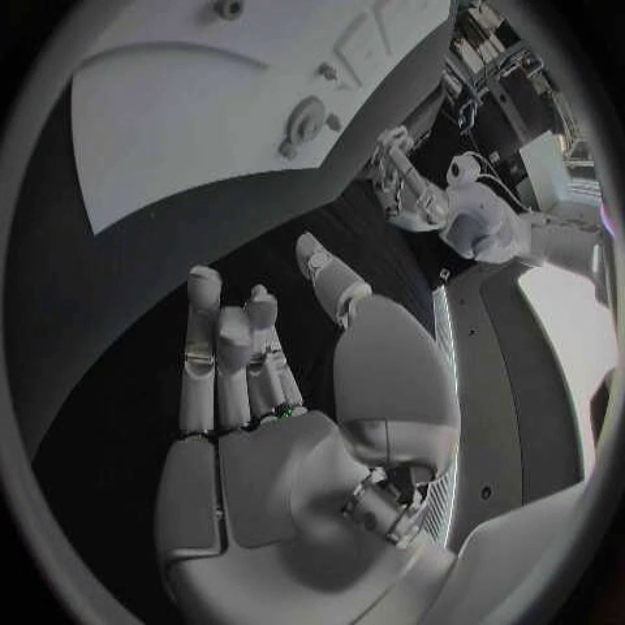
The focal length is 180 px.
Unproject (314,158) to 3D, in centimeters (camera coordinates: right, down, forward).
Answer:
(1.4, -24.1, 29.5)

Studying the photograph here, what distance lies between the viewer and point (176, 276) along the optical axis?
9.33 inches

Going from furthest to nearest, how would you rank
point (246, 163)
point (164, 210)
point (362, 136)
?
1. point (362, 136)
2. point (246, 163)
3. point (164, 210)

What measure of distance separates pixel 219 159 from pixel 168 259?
0.131 meters

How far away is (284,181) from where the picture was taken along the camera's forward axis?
0.301 meters

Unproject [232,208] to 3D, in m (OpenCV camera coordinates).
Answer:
(-0.116, -0.127, 0.241)

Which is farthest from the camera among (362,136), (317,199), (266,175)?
(317,199)

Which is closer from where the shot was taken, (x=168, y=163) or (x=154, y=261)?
(x=168, y=163)

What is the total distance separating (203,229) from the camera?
0.218 meters

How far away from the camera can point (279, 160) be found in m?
0.225

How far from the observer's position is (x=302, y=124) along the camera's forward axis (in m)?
0.171

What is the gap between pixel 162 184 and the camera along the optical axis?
4.20 inches

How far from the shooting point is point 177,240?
18.4 cm

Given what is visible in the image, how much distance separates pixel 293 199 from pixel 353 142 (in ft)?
0.665

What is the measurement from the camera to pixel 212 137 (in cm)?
11.5

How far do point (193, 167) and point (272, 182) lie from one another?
17.3 cm

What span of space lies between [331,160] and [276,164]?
8.64 inches

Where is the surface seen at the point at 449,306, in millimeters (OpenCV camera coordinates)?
(2473, -70, 2469)

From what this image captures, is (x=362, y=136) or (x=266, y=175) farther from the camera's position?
(x=362, y=136)

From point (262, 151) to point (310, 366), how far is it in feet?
2.331

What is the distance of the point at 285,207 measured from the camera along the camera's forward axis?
1.361ft

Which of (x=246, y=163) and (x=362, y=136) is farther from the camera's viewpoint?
(x=362, y=136)
